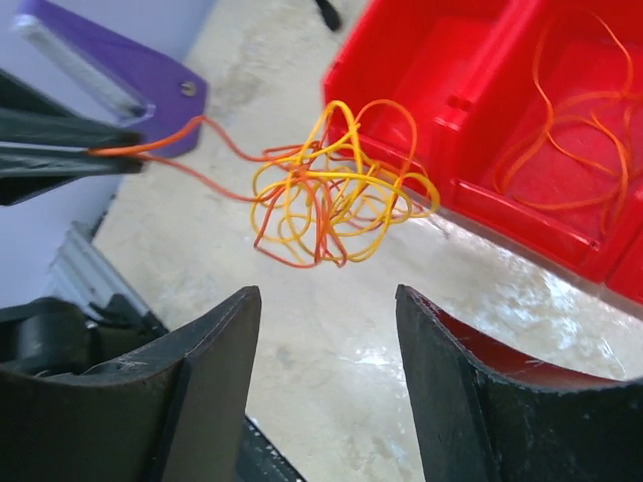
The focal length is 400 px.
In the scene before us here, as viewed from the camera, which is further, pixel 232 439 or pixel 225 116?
pixel 225 116

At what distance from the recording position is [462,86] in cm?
25.7

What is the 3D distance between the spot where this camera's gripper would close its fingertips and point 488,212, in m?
0.168

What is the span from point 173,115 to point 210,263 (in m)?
0.195

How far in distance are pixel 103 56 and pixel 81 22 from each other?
0.035 meters

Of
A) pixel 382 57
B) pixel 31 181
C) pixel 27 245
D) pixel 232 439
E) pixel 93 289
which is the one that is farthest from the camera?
pixel 27 245

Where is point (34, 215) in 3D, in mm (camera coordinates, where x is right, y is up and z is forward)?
(-444, 48, 588)

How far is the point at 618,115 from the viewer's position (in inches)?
10.74

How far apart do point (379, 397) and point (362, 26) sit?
298 mm

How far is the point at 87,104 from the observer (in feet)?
1.868

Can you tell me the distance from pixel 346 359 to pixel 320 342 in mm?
29

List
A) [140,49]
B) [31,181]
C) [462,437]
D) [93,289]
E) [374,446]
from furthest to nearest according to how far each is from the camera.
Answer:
1. [93,289]
2. [140,49]
3. [374,446]
4. [31,181]
5. [462,437]

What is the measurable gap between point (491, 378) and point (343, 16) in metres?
0.468

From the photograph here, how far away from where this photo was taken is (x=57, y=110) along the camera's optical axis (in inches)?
5.55

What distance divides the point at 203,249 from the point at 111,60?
0.762 feet

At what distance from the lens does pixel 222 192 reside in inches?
18.61

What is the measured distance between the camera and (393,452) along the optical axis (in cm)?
30.2

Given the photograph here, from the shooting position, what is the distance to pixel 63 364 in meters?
0.353

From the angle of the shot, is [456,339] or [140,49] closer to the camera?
[456,339]

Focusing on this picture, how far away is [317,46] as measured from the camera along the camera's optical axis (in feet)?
1.470

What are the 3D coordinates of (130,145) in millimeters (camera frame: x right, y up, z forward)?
(-63, 32, 124)

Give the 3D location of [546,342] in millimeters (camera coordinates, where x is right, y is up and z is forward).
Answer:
(148, -65, 267)

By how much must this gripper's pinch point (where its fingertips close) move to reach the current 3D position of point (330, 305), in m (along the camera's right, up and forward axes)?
(0.002, -0.036, 0.212)

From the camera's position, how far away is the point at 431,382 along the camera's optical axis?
99 millimetres

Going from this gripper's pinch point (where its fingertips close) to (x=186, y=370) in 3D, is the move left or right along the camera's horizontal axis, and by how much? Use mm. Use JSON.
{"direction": "left", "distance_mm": 26}

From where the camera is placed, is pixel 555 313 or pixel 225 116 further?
pixel 225 116

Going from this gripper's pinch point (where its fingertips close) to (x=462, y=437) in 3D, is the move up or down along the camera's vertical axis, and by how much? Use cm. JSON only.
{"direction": "down", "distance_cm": 1.9}
